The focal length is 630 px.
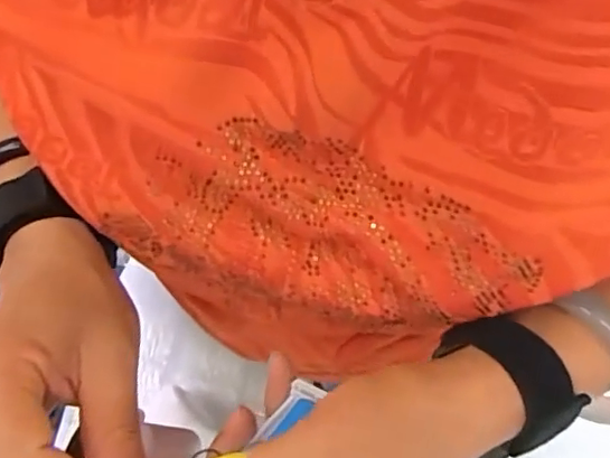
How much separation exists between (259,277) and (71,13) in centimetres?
11.4

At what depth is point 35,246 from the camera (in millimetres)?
274

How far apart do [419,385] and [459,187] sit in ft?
0.234

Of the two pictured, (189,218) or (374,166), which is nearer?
(374,166)

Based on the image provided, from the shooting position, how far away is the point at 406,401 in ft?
0.703

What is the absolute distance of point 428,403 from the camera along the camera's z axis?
0.708 ft

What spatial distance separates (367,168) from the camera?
213mm

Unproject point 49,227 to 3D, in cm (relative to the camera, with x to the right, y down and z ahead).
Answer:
(-10.9, -0.1, 27.8)

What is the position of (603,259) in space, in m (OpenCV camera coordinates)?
(0.103, 0.010, 0.210)

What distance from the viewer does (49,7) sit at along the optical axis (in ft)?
0.658

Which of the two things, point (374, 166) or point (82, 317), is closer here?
point (374, 166)

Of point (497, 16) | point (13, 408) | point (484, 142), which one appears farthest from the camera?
point (13, 408)

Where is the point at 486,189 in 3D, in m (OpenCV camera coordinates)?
(0.058, -0.012, 0.195)

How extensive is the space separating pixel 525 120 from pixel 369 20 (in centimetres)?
5.2

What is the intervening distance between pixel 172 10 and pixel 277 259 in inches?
3.95

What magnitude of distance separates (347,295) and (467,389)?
0.184 feet

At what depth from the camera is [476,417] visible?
0.730 ft

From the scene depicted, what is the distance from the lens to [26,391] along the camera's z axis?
8.42 inches

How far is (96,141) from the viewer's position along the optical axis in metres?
0.240

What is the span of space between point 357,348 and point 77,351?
0.163m

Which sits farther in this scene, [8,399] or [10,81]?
[10,81]

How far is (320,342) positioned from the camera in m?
0.347

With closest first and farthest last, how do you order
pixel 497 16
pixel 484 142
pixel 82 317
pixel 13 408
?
1. pixel 497 16
2. pixel 484 142
3. pixel 13 408
4. pixel 82 317
